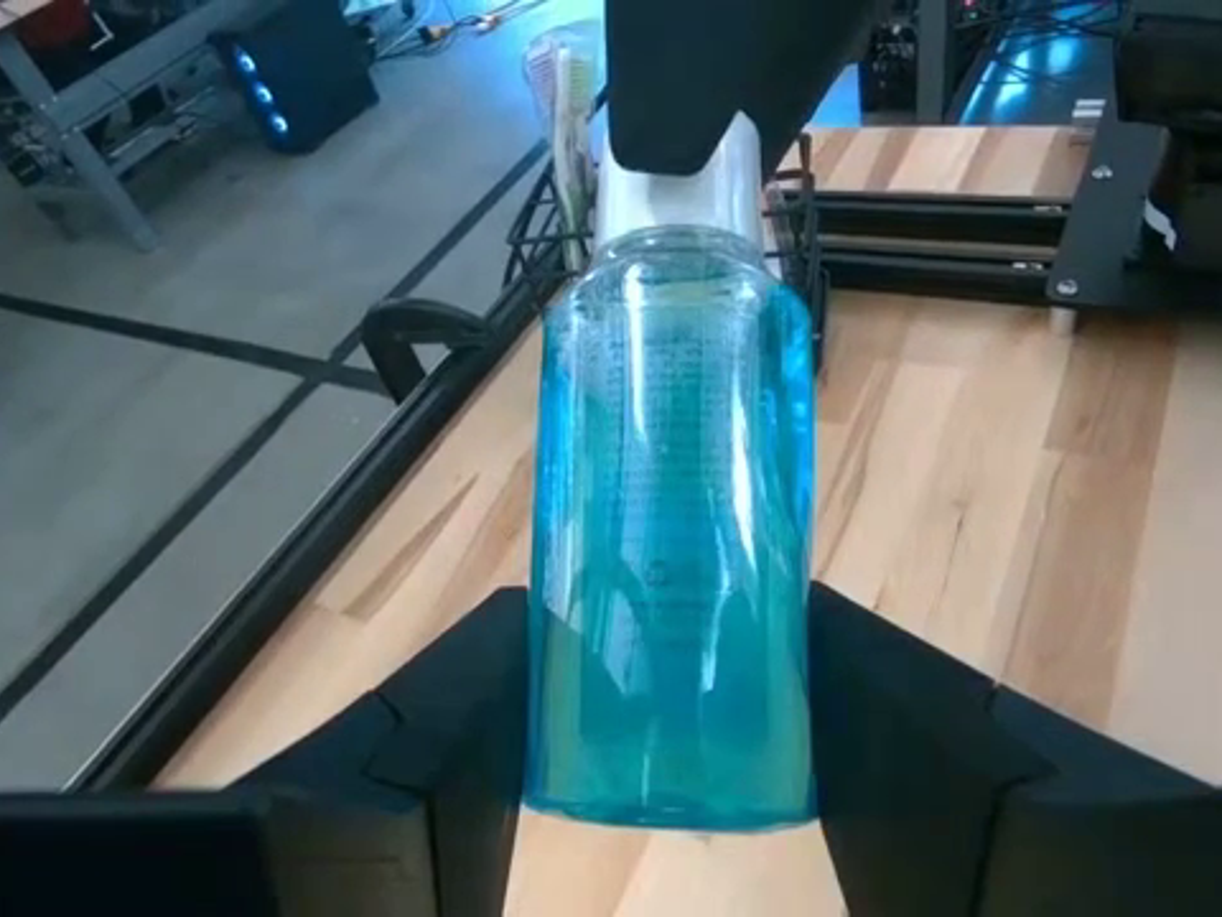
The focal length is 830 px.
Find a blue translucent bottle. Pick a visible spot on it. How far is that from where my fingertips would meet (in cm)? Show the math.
Where the fingertips would meet: at (664, 610), depth ≈ 11.0 cm
Blue translucent bottle: at (675, 429), depth ≈ 9.5 cm
Ahead = object depth - fingertip depth = 9.5 - 11.0 = -1.5 cm
Right of the fingertips ≈ 0.0 cm
Down from the fingertips ≈ -2.3 cm
Straight-line distance = sqrt(ahead^2 + right^2 + down^2) = sqrt((-1.5)^2 + 0.0^2 + (-2.3)^2) = 2.7 cm
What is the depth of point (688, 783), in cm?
8.7
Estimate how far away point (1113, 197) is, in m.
0.43
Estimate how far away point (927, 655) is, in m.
0.08
